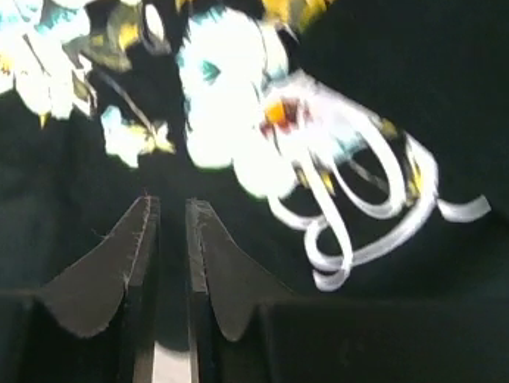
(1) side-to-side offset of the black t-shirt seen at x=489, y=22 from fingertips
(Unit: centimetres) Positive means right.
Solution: +8.0
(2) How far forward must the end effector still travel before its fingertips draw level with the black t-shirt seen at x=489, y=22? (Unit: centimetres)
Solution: 3.3
